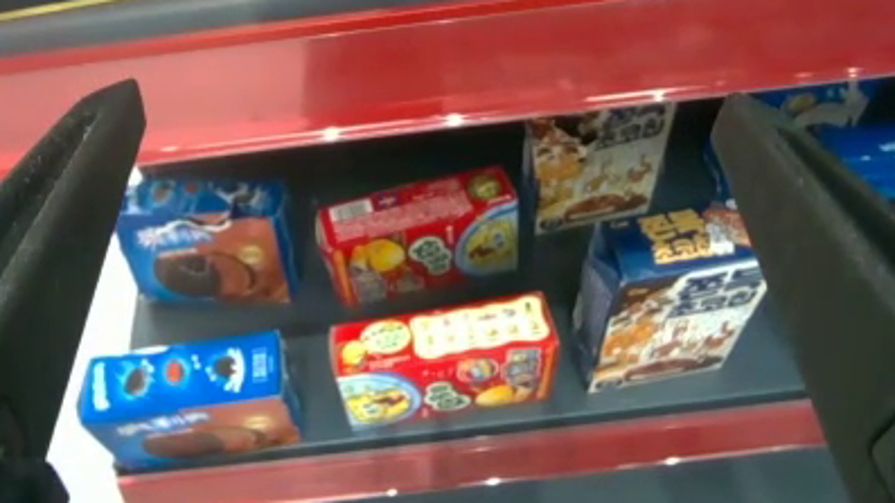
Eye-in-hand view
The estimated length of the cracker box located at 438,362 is 5.6 inches.
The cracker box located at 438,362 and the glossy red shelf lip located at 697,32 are 11.6 inches apart.
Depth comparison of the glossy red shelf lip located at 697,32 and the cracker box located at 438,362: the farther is the cracker box.
